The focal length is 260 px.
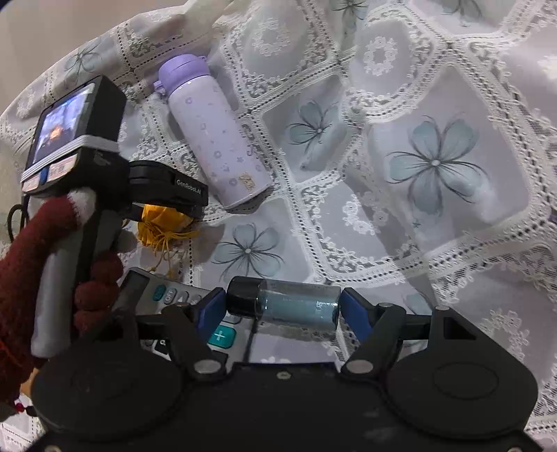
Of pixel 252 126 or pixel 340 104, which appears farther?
pixel 252 126

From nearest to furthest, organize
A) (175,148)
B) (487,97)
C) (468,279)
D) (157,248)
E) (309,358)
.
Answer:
1. (487,97)
2. (468,279)
3. (309,358)
4. (157,248)
5. (175,148)

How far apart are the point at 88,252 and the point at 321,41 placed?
30.6 centimetres

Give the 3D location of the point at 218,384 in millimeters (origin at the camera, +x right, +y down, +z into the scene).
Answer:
(-15, 35, 51)

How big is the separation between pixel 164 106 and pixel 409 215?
0.302 m

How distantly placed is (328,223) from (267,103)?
154 mm

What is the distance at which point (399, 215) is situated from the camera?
186mm

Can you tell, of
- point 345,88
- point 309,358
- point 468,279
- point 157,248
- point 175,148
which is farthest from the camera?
point 175,148

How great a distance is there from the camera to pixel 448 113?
5.50 inches

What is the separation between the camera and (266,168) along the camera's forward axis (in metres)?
0.305

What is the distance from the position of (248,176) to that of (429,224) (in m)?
0.186

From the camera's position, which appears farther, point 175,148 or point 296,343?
point 175,148

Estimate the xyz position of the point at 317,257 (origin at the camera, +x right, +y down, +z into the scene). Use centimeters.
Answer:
(2.7, 2.3, 22.3)

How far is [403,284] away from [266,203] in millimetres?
167

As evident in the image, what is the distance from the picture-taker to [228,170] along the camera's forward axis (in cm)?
26.6

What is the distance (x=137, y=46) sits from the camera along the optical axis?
216mm

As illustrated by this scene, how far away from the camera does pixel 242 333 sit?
0.186 meters

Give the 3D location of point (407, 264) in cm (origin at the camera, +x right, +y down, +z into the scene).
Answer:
(10.6, 3.0, 20.9)

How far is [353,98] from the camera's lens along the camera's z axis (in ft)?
0.710

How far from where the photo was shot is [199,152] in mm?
265

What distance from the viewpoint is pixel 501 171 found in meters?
0.105

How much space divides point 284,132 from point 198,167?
0.116 m

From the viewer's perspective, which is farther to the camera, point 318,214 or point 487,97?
point 318,214
